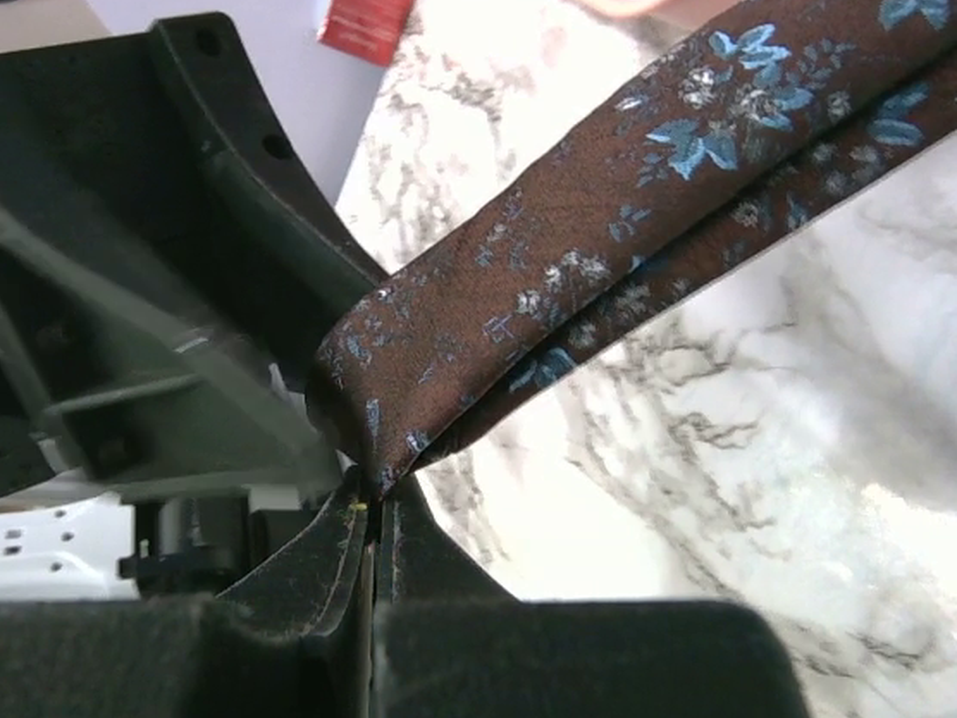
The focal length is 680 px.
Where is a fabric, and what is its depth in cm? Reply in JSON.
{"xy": [813, 86], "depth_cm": 9.6}
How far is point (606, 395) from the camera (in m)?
0.287
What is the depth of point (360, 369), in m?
0.121
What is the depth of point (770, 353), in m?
0.223
